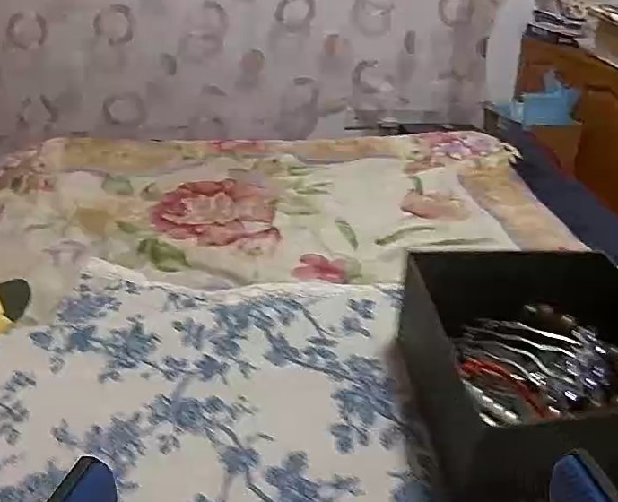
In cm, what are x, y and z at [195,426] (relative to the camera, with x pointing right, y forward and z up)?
(-5.6, 25.8, -8.5)

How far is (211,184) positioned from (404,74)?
1.211 metres

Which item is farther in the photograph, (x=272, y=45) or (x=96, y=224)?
(x=272, y=45)

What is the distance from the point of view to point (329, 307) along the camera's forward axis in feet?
1.135

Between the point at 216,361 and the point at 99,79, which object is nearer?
the point at 216,361

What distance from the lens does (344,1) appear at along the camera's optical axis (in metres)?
1.920

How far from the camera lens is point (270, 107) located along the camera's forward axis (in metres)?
2.076

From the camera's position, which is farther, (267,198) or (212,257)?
(267,198)

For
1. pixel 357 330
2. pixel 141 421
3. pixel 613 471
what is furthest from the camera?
pixel 357 330

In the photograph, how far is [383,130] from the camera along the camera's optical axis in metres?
2.209

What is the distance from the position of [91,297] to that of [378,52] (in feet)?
5.543

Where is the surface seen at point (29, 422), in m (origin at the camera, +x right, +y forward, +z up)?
(-0.149, 0.253, -0.087)

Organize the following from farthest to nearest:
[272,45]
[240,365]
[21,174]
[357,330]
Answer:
[272,45], [21,174], [357,330], [240,365]

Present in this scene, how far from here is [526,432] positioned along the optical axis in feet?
0.620

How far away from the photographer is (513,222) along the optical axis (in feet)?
3.529

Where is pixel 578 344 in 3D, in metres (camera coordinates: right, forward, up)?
(0.143, 0.266, -0.048)

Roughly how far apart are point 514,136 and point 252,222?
88.6 centimetres

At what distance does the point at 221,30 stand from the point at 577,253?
1.837 meters

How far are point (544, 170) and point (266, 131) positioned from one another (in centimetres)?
114.2

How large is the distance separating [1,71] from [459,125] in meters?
1.823

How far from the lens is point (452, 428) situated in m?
0.217

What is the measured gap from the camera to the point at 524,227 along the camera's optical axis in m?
1.059

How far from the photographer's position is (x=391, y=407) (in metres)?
0.271
